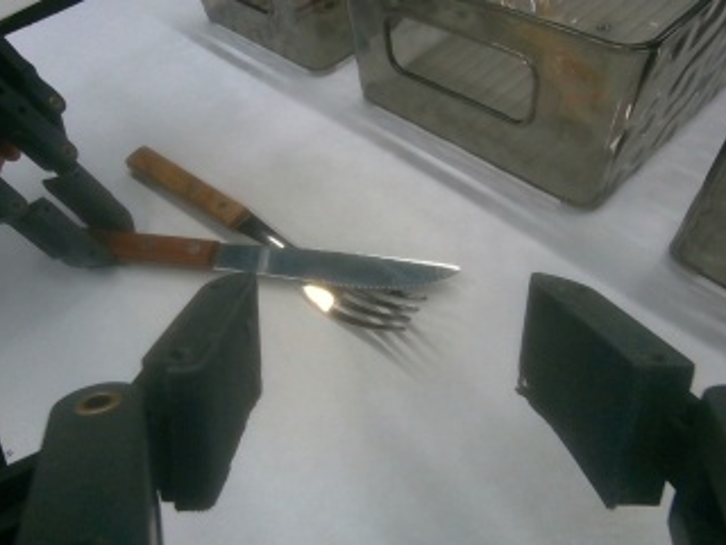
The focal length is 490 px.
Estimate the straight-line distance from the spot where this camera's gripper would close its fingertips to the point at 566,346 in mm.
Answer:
40

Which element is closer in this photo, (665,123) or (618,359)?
(618,359)

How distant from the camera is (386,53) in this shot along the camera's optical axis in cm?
24.5

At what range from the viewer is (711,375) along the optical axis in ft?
0.554

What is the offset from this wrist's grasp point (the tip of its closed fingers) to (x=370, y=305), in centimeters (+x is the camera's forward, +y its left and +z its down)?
(8.9, 0.2, 0.7)

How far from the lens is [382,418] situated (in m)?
0.176

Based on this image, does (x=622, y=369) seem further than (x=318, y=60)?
No

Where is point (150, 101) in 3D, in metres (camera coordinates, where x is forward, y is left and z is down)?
(0.326, 0.143, -0.115)

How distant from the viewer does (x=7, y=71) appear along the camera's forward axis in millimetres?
205

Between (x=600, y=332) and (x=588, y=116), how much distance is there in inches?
5.18

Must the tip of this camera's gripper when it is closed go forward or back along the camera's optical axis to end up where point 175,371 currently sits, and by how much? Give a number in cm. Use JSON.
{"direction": "back", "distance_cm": 4.7}

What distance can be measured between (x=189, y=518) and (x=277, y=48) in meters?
0.285

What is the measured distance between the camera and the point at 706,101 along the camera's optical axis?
0.238m

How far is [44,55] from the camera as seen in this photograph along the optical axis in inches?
15.37

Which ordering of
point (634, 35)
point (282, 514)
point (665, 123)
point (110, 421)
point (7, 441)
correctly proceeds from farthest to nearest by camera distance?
point (634, 35) > point (665, 123) > point (7, 441) > point (282, 514) > point (110, 421)

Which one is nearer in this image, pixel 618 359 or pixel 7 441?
pixel 618 359

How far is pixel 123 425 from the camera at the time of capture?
0.060m

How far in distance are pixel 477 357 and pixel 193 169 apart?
0.188 meters

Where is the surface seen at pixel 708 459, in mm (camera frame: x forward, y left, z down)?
(62, -43, 23)

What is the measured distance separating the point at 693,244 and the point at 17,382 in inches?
10.91

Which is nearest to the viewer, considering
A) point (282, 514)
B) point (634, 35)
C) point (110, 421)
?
point (110, 421)

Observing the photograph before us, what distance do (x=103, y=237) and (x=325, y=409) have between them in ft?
0.471

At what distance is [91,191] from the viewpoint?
23.0cm

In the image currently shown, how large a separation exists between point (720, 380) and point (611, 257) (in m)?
0.058

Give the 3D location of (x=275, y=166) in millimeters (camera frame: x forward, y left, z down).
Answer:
(267, 48, -57)

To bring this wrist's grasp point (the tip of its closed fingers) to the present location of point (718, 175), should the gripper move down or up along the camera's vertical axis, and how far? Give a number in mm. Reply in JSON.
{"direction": "up", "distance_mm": 38}

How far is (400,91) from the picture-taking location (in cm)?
25.7
